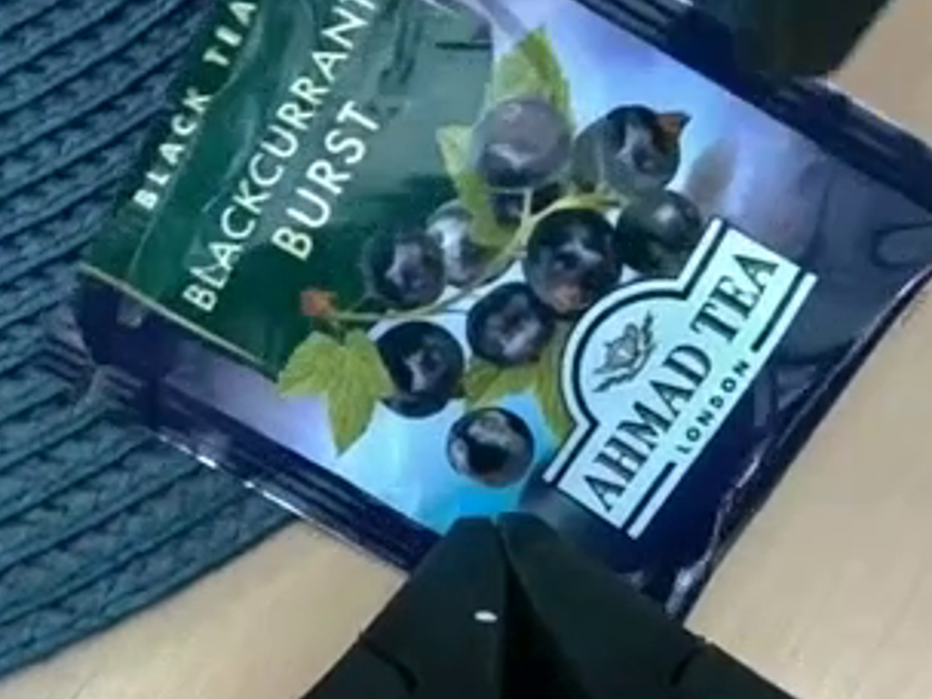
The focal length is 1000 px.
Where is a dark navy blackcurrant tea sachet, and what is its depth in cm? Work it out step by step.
Position in the image: (516, 255)
Endpoints: (185, 76), (800, 441)
Size in the image = √((800 - 185)² + (441 - 76)²) = 715 px
True size ≈ 7.2 cm
Distance = focal length × true size / size in the image = 1000 × 7.2 / 715 = 10.1 cm
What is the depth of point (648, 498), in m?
0.10
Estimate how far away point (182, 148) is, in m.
0.10
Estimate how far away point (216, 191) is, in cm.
10.1
